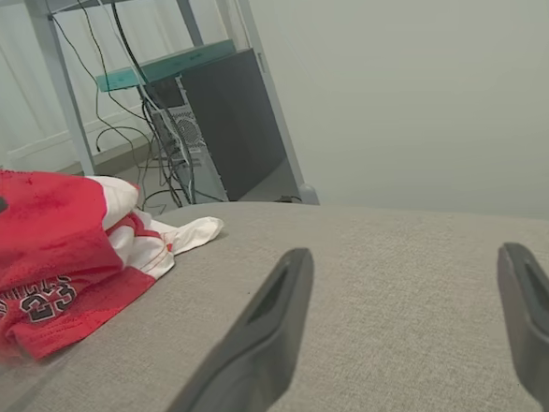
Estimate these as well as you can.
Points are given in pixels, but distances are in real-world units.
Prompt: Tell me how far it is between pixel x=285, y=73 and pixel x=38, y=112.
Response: 174.1 cm

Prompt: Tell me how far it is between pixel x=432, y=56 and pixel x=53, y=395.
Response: 57.5 cm

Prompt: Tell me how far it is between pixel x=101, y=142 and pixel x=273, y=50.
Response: 154.4 cm

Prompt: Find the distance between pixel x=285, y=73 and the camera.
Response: 84.9 cm

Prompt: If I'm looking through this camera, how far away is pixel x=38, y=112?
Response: 227.3 cm

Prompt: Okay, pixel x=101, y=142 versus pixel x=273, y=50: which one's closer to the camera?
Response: pixel x=273, y=50

